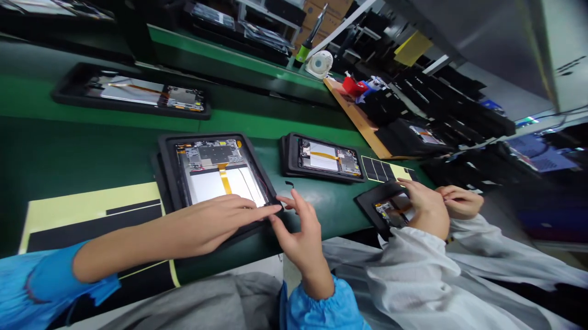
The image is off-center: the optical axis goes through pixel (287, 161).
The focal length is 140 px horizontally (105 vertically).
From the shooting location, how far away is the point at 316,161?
37.5 centimetres

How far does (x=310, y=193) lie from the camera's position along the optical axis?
36.1 centimetres

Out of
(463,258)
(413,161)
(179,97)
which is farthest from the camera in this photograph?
(413,161)

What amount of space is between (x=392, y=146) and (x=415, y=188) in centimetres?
23.1

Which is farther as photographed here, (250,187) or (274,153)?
(274,153)

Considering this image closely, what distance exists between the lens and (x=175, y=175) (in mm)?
234

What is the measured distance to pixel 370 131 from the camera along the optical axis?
61.8 centimetres

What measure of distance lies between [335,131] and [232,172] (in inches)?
18.85

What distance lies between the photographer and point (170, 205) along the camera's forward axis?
8.40 inches

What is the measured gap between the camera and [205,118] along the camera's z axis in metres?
0.361

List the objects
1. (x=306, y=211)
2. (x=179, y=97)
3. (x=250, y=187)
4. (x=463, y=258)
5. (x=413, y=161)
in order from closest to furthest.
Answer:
(x=306, y=211) → (x=250, y=187) → (x=179, y=97) → (x=463, y=258) → (x=413, y=161)

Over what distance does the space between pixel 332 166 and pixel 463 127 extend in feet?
2.191

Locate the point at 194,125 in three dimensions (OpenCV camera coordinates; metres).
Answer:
(-0.224, -0.116, 0.344)

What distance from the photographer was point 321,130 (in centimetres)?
55.4

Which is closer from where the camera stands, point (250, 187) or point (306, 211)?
point (306, 211)

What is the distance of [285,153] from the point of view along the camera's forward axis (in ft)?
1.202

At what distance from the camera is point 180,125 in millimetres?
323

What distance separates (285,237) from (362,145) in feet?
1.838

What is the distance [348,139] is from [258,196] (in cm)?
48.6

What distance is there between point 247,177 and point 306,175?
147 mm

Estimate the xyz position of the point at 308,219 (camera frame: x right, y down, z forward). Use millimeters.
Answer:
(31, 113, 213)

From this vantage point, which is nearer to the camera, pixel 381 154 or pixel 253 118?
pixel 253 118

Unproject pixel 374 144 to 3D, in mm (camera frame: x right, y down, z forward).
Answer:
(373, -96, 607)
